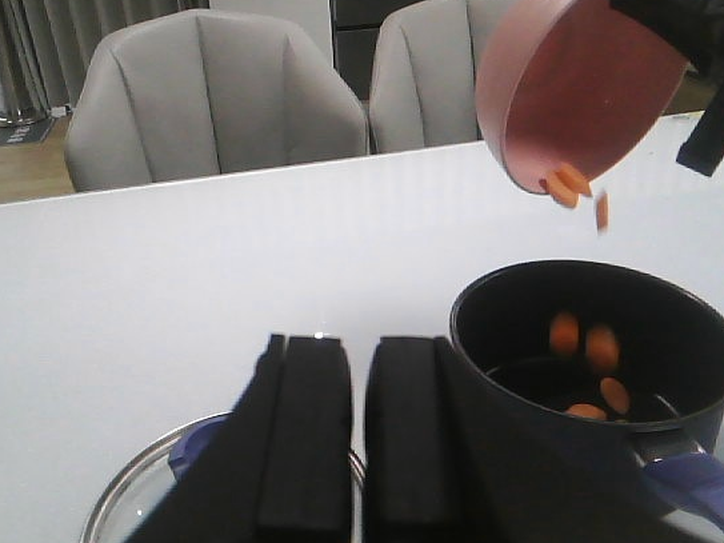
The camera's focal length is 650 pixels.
**Depth reading at the point at 678,366, in cm?**
Approximately 44.5 cm

**Depth reading at the point at 723,439, in cm?**
Approximately 44.1 cm

**The point at 546,114 or the point at 216,35, which one's closer?**
The point at 546,114

**Of the two, the point at 342,495 and the point at 122,282, which one is farther back?**
The point at 122,282

**How far away does the point at 534,518 sit from the point where this was shot, in cm?**
Approximately 6.7 cm

**Distance between the point at 678,366 and the point at 723,439 please
(in cm)**
Approximately 5.4 cm

**Not the pixel distance, the real one: how far is the point at 216,35 from the point at 534,518, in cm?**
Approximately 118.4 cm

